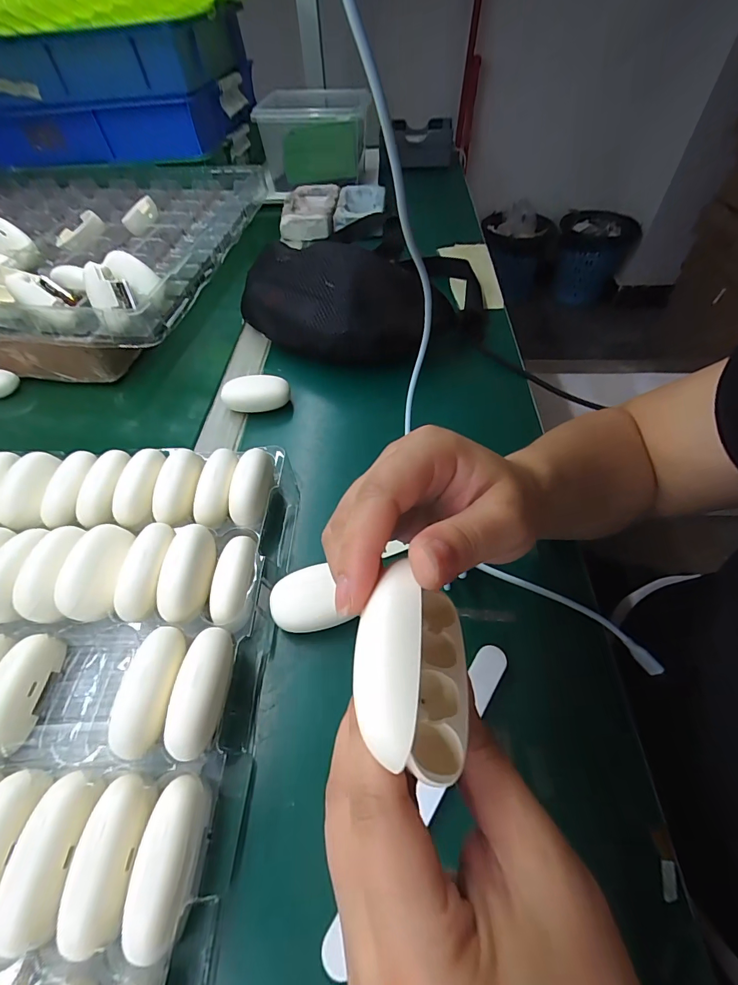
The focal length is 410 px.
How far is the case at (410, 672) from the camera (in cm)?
13.3
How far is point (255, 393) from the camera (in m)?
0.410
